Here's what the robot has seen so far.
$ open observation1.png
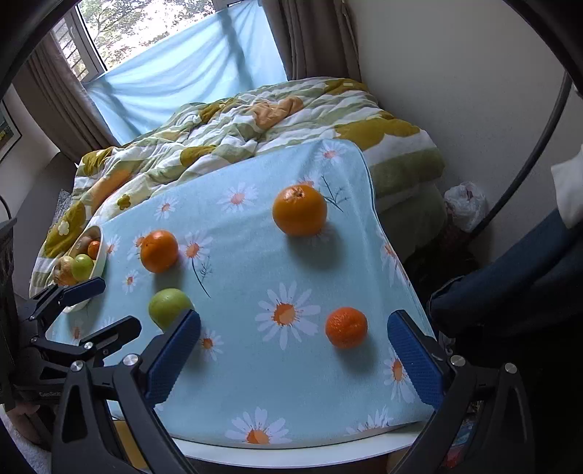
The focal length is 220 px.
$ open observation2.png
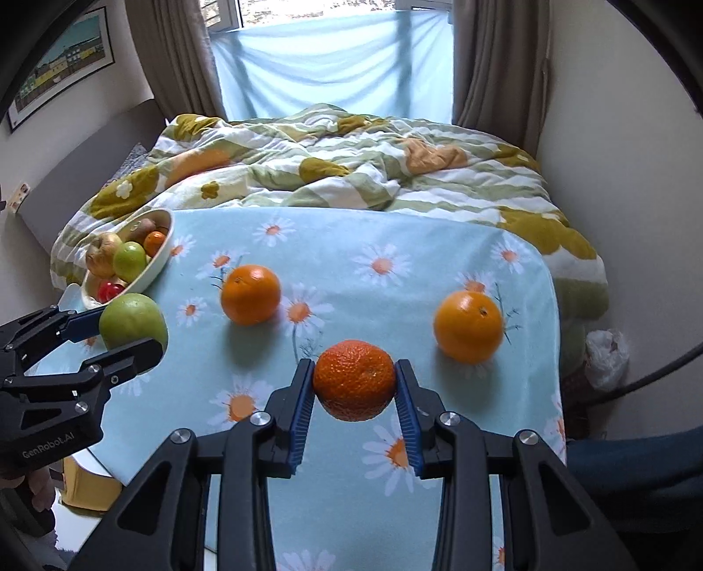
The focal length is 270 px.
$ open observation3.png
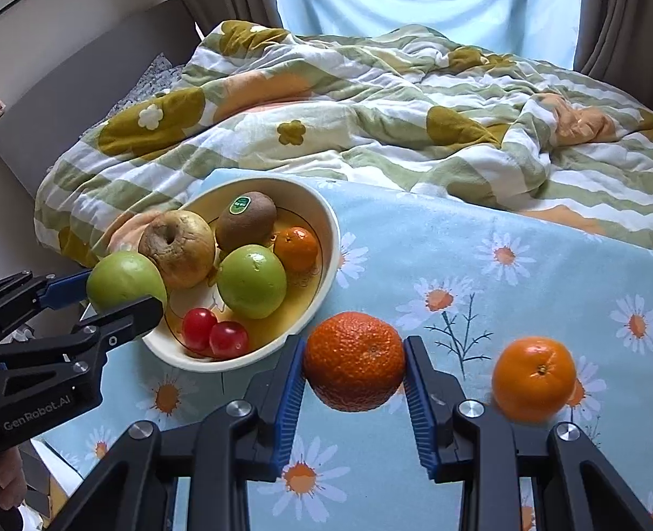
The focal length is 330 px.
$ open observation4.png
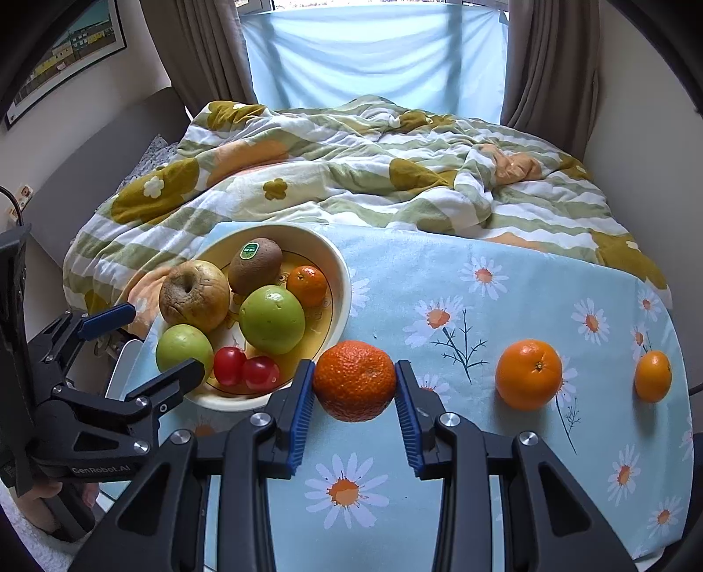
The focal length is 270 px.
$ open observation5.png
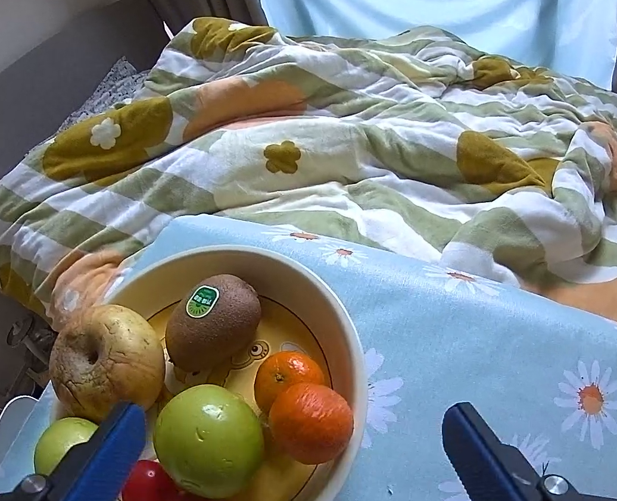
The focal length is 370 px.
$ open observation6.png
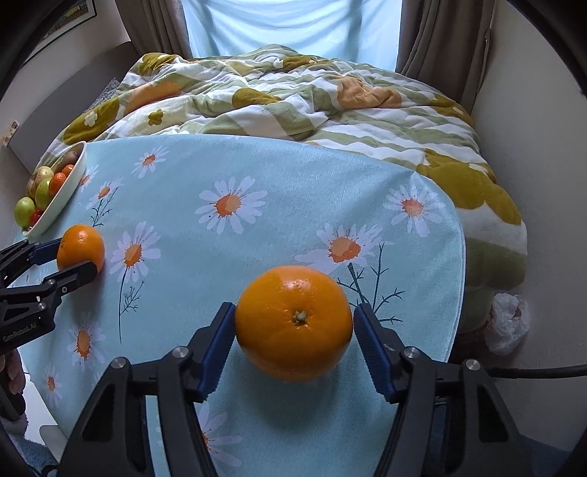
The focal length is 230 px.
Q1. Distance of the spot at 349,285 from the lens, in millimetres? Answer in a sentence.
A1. The spot at 349,285 sits 143 millimeters from the camera.

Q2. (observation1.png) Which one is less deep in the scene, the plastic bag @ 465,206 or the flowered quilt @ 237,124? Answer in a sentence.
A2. In the comparison between the plastic bag @ 465,206 and the flowered quilt @ 237,124, the closer to the camera is the plastic bag.

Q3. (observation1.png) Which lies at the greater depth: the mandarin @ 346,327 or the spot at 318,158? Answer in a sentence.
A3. Out of the mandarin @ 346,327 and the spot at 318,158, the one further from the camera is the spot at 318,158.

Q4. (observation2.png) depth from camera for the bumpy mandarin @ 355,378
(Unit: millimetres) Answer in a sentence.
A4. The depth at the bumpy mandarin @ 355,378 is 102 millimeters.

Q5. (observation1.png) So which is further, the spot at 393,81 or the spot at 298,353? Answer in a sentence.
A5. As for the spot at 393,81 and the spot at 298,353, the farther away is the spot at 393,81.

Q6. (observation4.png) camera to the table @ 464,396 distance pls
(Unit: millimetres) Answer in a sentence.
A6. From where the picture was taken, the table @ 464,396 is about 199 millimeters away.

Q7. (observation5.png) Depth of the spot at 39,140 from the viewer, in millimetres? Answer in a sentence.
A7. Relative to the camera, the spot at 39,140 sits at a depth of 915 millimeters.

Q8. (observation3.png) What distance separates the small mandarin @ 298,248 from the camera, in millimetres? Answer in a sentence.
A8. The small mandarin @ 298,248 sits 262 millimeters from the camera.

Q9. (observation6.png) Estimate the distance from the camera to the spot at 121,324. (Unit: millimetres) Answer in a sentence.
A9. Along the camera's viewing axis, the spot at 121,324 is 134 millimeters out.

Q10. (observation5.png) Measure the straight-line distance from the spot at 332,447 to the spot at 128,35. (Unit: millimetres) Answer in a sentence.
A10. The spot at 332,447 and the spot at 128,35 sit about 1529 millimeters from each other.

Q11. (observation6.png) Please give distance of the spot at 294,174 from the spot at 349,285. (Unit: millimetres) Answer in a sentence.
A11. The vector from the spot at 294,174 to the spot at 349,285 has a length of 106 millimeters.

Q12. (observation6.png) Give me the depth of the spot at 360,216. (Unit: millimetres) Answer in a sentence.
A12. The depth at the spot at 360,216 is 166 millimeters.

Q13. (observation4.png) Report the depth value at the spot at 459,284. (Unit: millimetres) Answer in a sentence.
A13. From where the picture was taken, the spot at 459,284 is about 257 millimeters away.

